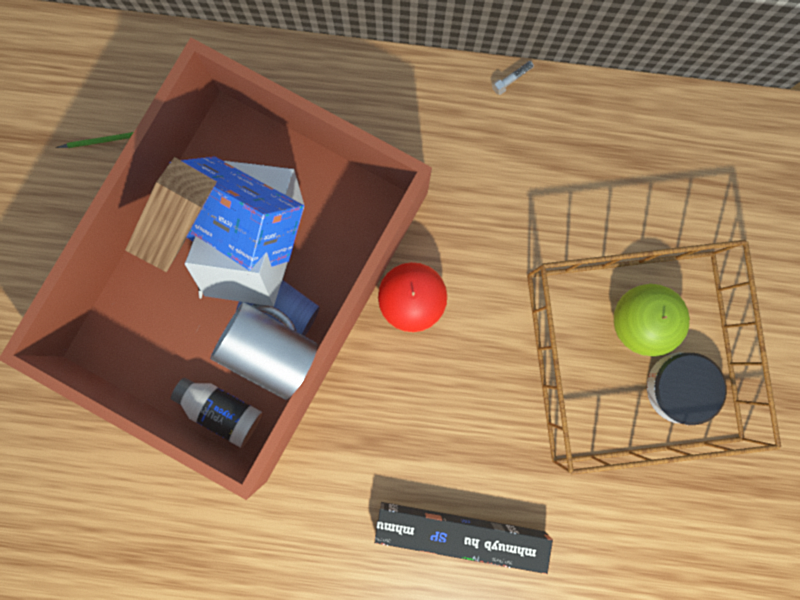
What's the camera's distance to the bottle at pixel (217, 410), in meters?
Around 0.835 m.
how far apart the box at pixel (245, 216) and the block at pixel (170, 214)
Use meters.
Around 0.073 m.
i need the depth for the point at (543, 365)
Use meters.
Around 0.884 m.
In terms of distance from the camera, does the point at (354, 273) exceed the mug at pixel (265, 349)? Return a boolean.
True
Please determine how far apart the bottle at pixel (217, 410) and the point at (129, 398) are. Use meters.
Around 0.112 m.
